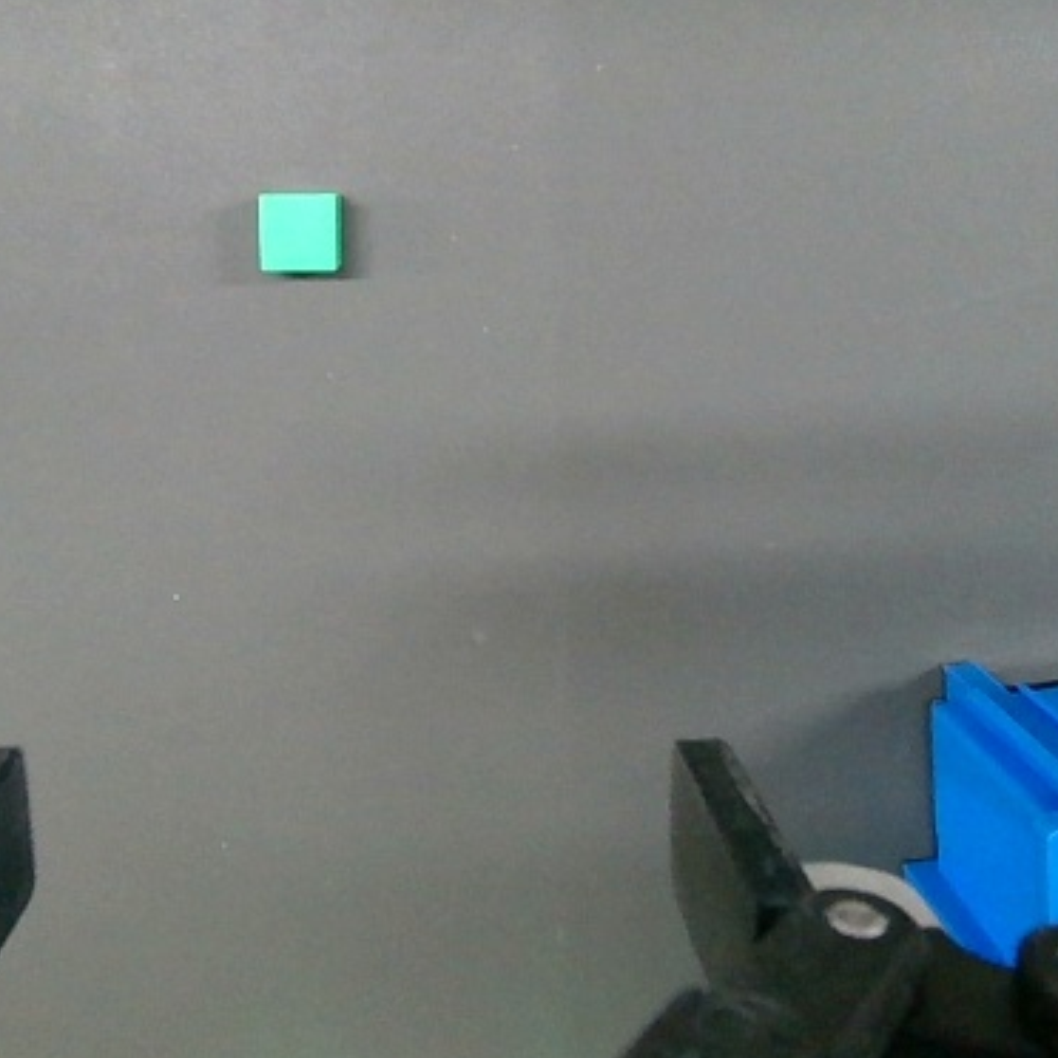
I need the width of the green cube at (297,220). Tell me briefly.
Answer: Maybe 1.5 inches.
